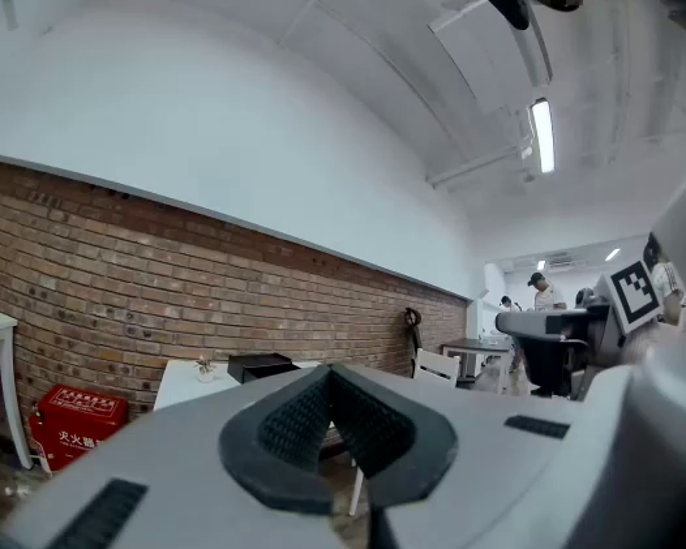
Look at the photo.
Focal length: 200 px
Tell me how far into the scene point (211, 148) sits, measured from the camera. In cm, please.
Approx. 70.6 cm.
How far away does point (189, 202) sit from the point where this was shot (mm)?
Approx. 650 mm.
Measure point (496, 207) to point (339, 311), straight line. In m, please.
Approx. 3.780 m.
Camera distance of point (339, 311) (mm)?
Approx. 1316 mm.
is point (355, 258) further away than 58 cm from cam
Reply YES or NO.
YES.
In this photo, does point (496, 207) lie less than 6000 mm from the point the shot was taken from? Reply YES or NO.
YES.
